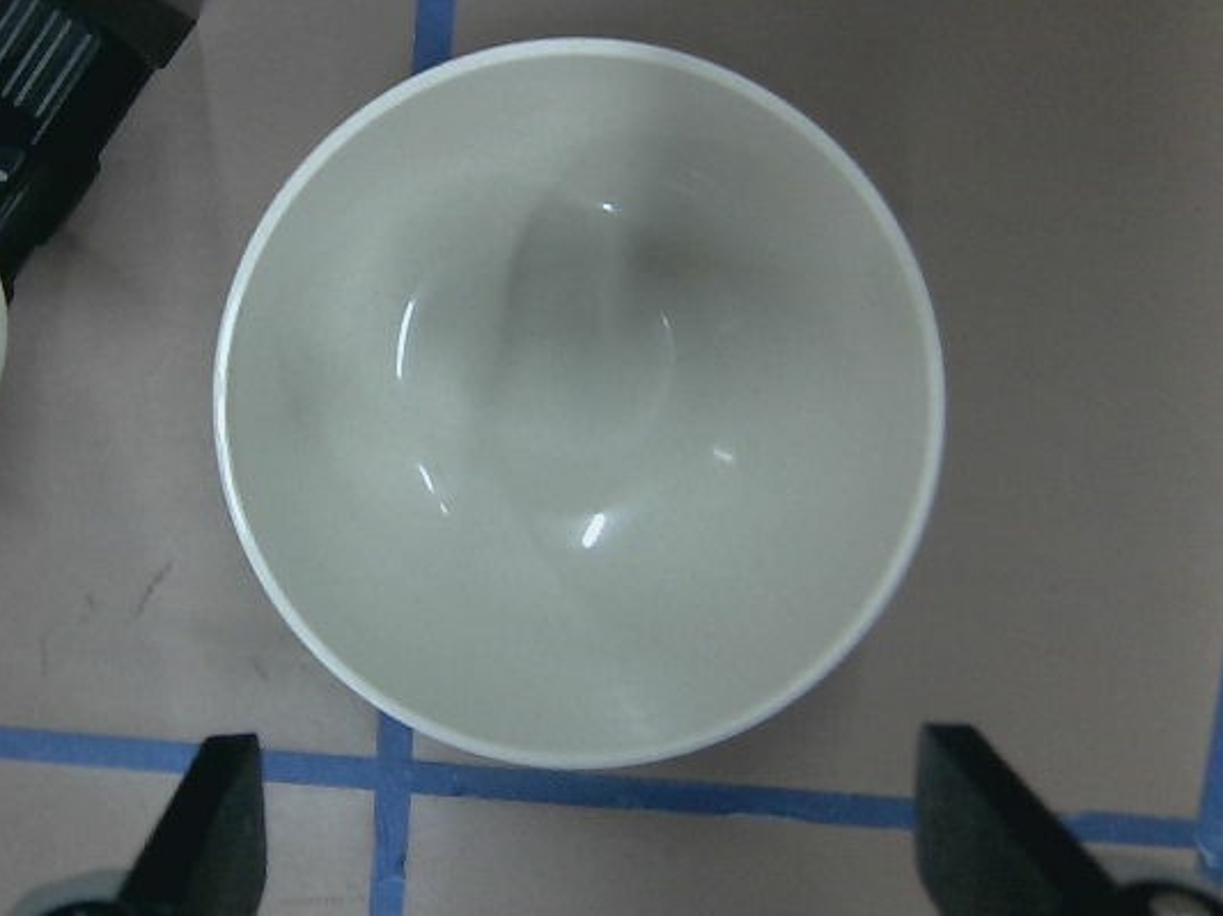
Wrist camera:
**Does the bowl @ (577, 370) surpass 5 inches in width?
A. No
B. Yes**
B

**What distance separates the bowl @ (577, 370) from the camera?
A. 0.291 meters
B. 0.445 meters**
A

